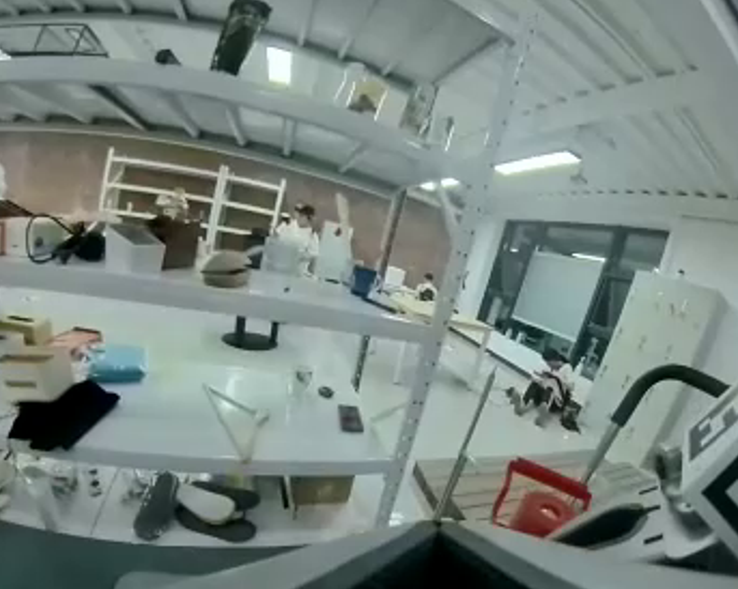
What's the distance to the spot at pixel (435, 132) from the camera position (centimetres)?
77.3 cm

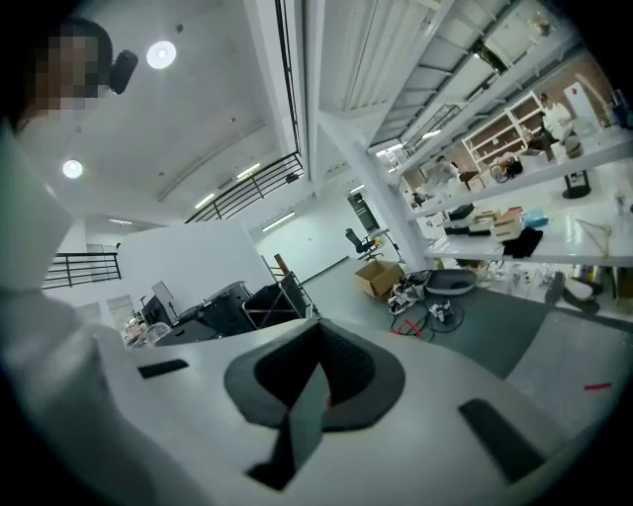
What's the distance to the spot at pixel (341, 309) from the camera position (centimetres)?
200.0 cm

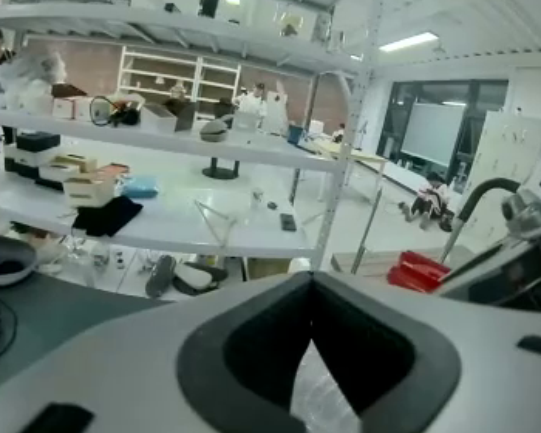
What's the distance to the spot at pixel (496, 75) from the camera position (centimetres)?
218.1 cm

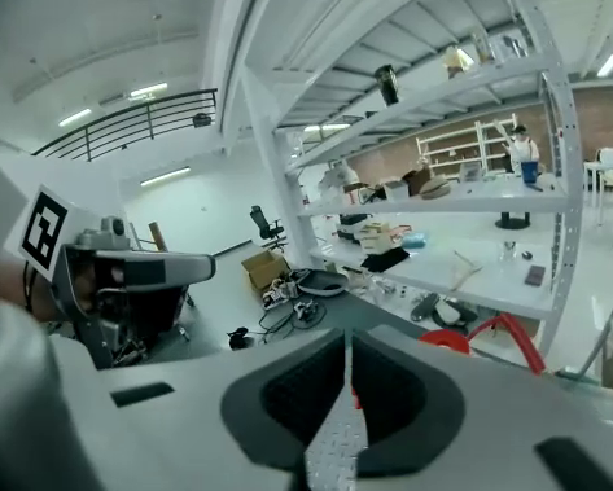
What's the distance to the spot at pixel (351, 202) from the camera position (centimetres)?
122.6 cm

